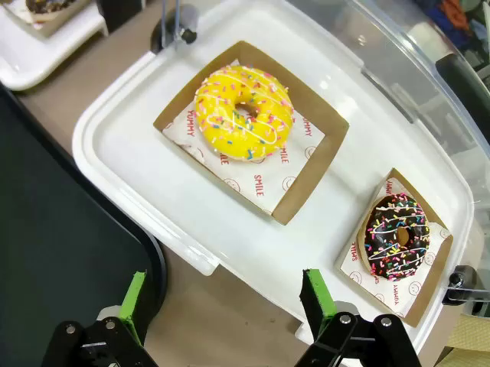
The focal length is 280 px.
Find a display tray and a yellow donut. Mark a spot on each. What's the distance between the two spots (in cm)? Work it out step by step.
Display tray: at (172, 196), depth ~ 24.2 cm
Yellow donut: at (243, 138), depth ~ 23.1 cm
Gap across the image ~ 8.1 cm
Depth gap = 24.2 - 23.1 = 1.1 cm
Total distance = sqrt(gap across the image**2 + depth gap**2) = sqrt(8.1**2 + 1.1**2) = 8.2 cm
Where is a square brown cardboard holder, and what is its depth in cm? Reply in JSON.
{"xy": [308, 103], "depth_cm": 27.1}
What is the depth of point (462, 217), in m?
0.319
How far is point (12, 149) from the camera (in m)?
0.214
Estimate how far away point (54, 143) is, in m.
0.220
